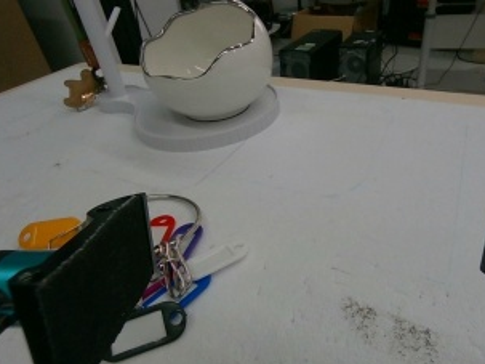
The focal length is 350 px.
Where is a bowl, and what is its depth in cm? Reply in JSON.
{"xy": [194, 39], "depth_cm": 39.6}
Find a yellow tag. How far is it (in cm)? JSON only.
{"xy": [45, 234], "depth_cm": 25.3}
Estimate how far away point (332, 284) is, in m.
0.207
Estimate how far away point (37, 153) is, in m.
0.380
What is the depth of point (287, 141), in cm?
34.5
